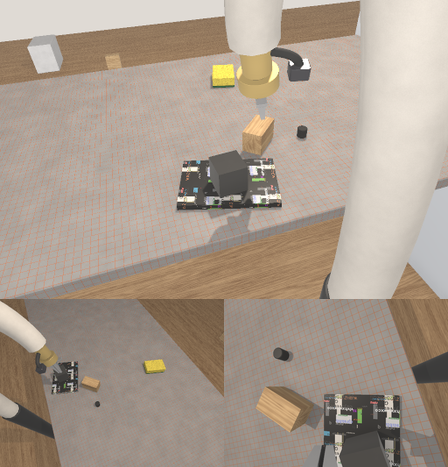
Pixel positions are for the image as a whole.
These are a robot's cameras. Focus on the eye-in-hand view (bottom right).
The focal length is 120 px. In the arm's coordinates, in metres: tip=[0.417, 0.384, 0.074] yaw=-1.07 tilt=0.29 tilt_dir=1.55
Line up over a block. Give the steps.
Block: pixel (364, 451)
Spot straight below the gripper: (349, 412)
Gap right in the image ≈ 0.028 m
Gap up in the image ≈ -0.038 m
Image right, in the arm's axes = (cos(yaw), sin(yaw)) = (cos(-1.07), sin(-1.07)) = (0.480, -0.877)
Image up, in the arm's axes = (-sin(yaw), cos(yaw)) = (0.877, 0.480)
Move = gap right · image right + gap up · image up = 0.028 · (0.480, -0.877) + (-0.038) · (0.877, 0.480) = (-0.020, -0.043) m
Target = tip + move = (0.417, 0.384) + (-0.020, -0.043) = (0.397, 0.341) m
Distance to move = √((-0.020)² + (-0.043)²) = 0.047 m
Lined up to begin with (within 0.02 m)? 0.047 ≥ 0.02, so no
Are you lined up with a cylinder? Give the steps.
Cylinder: pixel (281, 354)
Spot straight below the gripper: (349, 412)
Gap right in the image ≈ -0.143 m
Gap up in the image ≈ 0.118 m
Image right, in the arm's axes = (cos(yaw), sin(yaw)) = (cos(-1.07), sin(-1.07)) = (0.480, -0.877)
Image up, in the arm's axes = (-sin(yaw), cos(yaw)) = (0.877, 0.480)
Move = gap right · image right + gap up · image up = -0.143 · (0.480, -0.877) + 0.118 · (0.877, 0.480) = (0.035, 0.182) m
Target = tip + move = (0.417, 0.384) + (0.035, 0.182) = (0.452, 0.566) m
Distance to move = √(0.035² + 0.182²) = 0.185 m
Lined up (within 0.02 m)? 0.185 ≥ 0.02, so no
